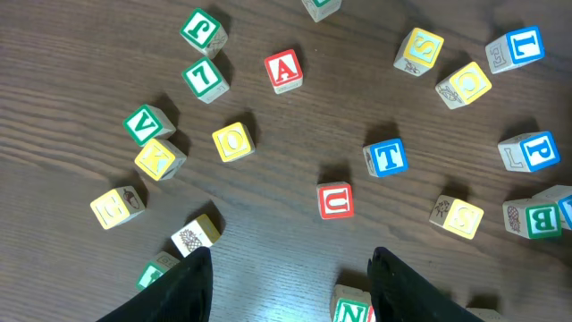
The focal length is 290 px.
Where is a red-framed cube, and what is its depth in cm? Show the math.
Position in the image: (282, 65)
Edges: (278, 54), (291, 89)
Size in the image = sqrt((291 - 278)**2 + (89 - 54)**2) = 37 px
Actual size ~ 3.5 cm
Distance from the camera = focal length * actual size / size in the image = 290 * 3.5 / 37 = 27.4 cm
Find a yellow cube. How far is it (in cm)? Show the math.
Position in the image: (233, 141)
Edges: (217, 148), (249, 135)
Size in the image = sqrt((249 - 217)**2 + (148 - 135)**2) = 35 px
Actual size ~ 3.3 cm
Distance from the camera = focal length * actual size / size in the image = 290 * 3.3 / 35 = 27.3 cm
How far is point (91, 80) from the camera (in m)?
0.31
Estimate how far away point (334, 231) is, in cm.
30.1
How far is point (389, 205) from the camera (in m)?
0.30
